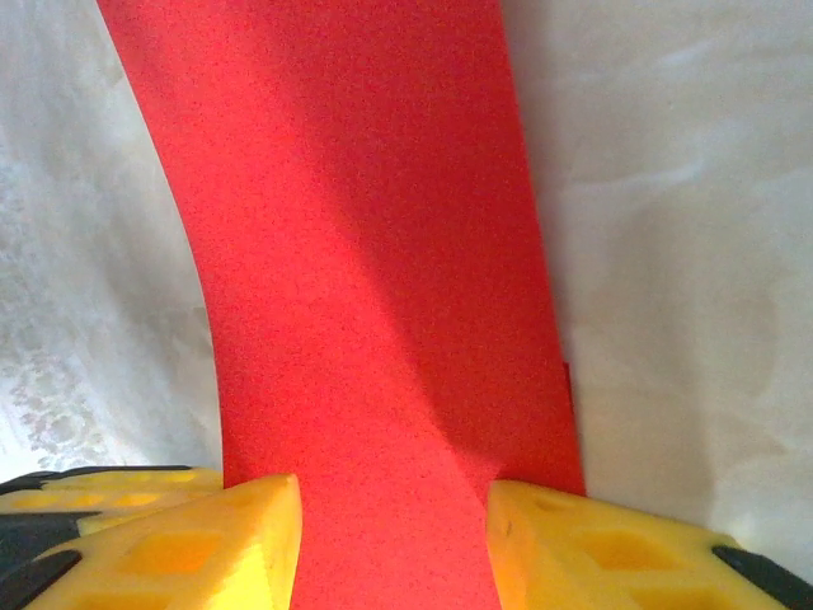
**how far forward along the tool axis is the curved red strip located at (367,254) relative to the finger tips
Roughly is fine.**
approximately 18 mm

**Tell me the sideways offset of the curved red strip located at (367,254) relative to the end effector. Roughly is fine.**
left: 8 mm

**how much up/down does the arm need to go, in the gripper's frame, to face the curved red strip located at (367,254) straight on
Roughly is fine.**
up: 42 mm

